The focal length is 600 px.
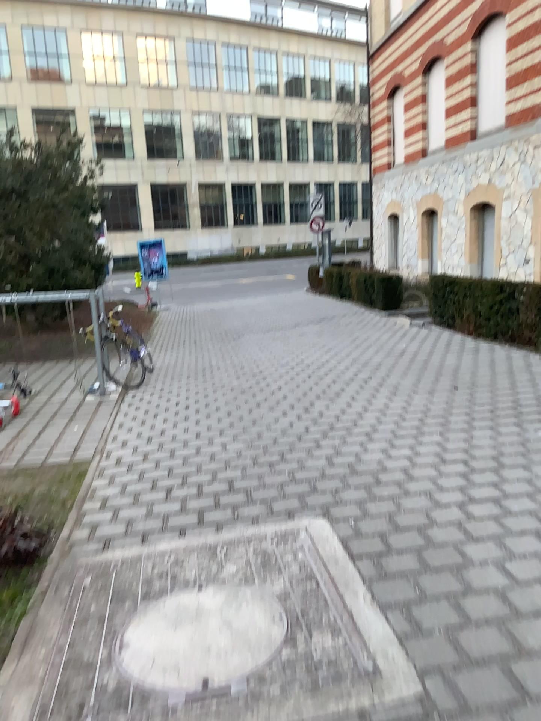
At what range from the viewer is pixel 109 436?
195 inches

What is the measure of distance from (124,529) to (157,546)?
1.10ft

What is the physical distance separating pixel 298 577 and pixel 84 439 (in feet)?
9.14

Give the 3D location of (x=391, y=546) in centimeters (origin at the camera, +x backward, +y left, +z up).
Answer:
(-285, -58, -92)

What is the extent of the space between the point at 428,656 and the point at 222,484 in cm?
193

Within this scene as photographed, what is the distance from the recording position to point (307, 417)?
4984mm

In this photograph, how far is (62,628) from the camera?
95.0 inches

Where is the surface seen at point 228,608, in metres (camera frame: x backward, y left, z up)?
(-2.45, 0.17, -1.05)

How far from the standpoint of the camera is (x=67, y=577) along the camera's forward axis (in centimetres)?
282

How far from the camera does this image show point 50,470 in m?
4.19

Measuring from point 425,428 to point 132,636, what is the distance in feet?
9.15

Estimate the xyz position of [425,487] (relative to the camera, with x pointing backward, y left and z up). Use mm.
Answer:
(-3486, -909, -784)

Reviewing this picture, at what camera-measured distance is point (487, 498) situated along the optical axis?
326 centimetres

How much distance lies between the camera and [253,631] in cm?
229

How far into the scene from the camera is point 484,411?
15.4ft

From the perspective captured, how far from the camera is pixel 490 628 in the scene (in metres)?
2.20

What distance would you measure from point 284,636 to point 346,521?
99 cm
